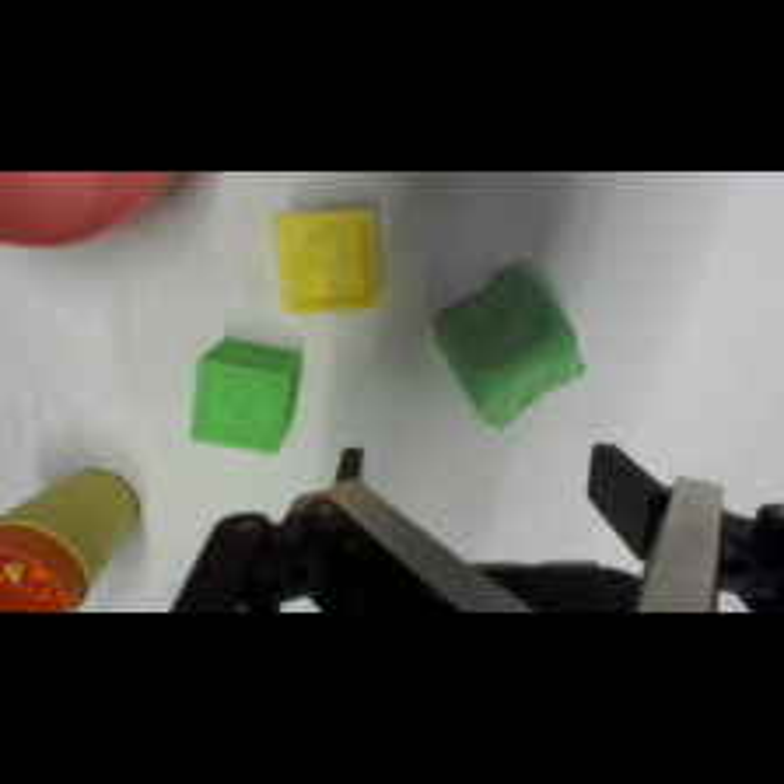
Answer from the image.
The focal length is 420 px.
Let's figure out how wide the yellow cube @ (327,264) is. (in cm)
Close to 5.3 cm.

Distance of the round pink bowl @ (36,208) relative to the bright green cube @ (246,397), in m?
Best guess: 0.162 m.

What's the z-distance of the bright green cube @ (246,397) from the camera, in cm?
The bright green cube @ (246,397) sits about 26.5 cm away.

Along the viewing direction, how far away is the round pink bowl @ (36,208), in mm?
248 mm.

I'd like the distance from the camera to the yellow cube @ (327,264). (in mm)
It's 241 mm away.

